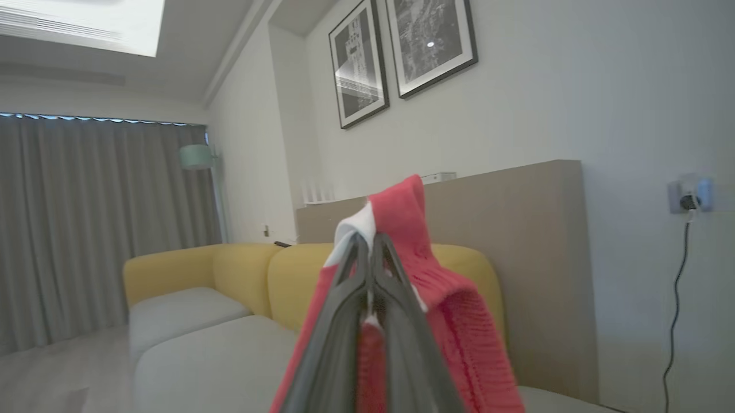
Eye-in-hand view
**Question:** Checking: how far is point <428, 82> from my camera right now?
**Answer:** roughly 1.25 meters

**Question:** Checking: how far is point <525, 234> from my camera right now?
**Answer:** roughly 0.80 meters

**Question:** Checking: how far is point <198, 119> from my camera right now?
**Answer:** roughly 3.23 meters

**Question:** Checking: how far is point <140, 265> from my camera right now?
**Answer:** roughly 2.31 meters

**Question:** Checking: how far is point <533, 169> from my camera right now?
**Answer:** roughly 0.77 meters

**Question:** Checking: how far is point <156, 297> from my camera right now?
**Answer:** roughly 2.03 meters

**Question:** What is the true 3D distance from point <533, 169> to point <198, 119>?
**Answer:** roughly 3.61 meters

